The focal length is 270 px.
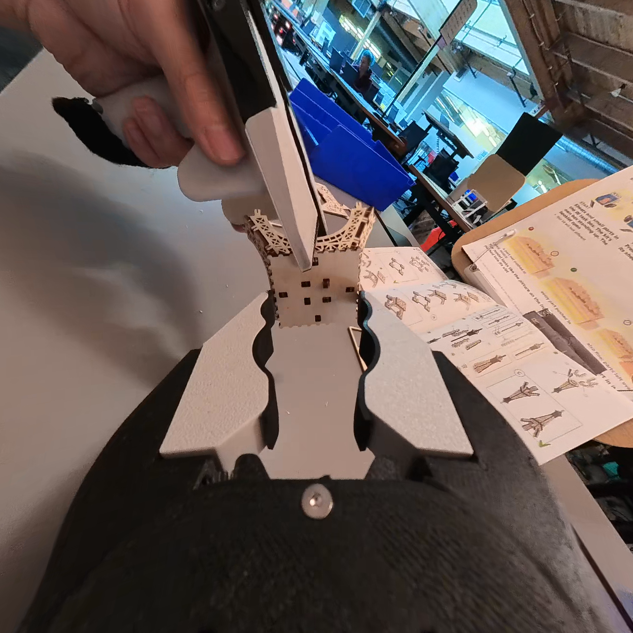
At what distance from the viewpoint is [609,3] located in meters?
3.464

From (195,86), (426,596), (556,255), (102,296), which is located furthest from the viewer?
(556,255)

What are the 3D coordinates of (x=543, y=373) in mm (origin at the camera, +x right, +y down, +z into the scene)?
(254, 64, 298)

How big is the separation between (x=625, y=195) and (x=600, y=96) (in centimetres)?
769.3

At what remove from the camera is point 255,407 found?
72 mm

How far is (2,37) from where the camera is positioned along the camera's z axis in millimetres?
258

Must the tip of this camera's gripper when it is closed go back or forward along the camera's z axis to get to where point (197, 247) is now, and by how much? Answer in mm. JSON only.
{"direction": "forward", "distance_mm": 89}

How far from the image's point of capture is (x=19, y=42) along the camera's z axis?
0.268 m

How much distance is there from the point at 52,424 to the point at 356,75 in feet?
16.504

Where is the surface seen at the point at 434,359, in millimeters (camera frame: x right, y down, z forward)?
(39, 14, 88)

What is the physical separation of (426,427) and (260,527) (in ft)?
0.143

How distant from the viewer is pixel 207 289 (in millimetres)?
221

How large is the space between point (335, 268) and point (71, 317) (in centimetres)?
15.2

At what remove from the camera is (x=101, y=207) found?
20.5cm

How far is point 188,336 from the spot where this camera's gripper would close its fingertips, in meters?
0.100

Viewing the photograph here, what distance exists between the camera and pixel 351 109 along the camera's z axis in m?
3.022

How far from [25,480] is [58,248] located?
13.4cm

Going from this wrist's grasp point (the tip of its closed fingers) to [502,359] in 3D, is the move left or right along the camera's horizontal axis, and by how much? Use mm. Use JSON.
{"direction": "right", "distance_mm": 220}

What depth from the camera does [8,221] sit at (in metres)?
0.160

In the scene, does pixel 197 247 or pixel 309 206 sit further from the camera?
pixel 197 247

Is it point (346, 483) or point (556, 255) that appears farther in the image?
point (556, 255)

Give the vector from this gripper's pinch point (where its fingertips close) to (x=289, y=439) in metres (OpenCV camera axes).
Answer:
(-0.019, 0.101, 0.034)

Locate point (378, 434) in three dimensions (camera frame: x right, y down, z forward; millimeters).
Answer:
(16, 31, 69)

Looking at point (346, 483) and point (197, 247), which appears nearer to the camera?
point (346, 483)

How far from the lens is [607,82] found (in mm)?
4631

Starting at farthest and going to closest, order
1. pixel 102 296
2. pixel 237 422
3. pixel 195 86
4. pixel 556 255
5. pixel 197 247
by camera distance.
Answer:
pixel 556 255, pixel 197 247, pixel 102 296, pixel 195 86, pixel 237 422

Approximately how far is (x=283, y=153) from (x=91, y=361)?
0.147 metres
